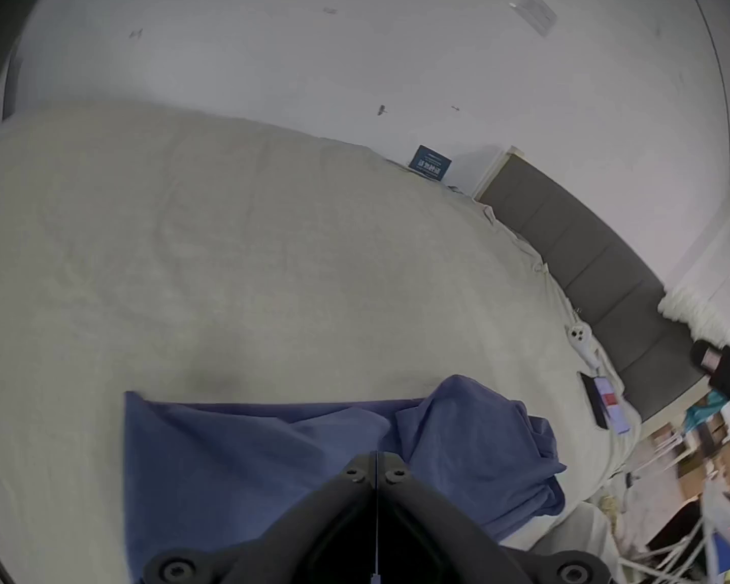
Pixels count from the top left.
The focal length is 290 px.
The scene depth at the point at (171, 510) is 121mm.
The scene depth at the point at (268, 281) is 321mm.
The scene depth at the point at (539, 107) is 1037mm.
The scene depth at the point at (416, 279) is 471mm.
The scene depth at the point at (175, 218) is 320mm.
The scene depth at the point at (545, 220) is 909mm.
The photo places the point at (516, 389) at a depth of 389mm.
